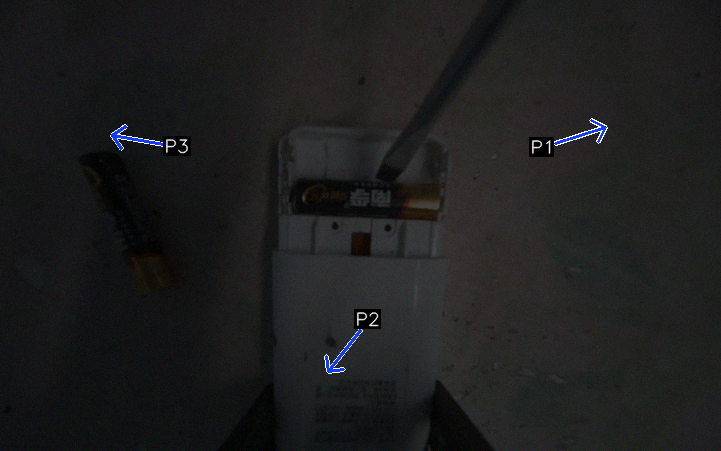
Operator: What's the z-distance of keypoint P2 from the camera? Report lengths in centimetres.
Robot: 7.6 cm
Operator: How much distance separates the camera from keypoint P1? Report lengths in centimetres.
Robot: 8.7 cm
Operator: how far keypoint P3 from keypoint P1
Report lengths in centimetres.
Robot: 16.6 cm
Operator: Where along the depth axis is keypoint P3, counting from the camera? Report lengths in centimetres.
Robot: 8.3 cm
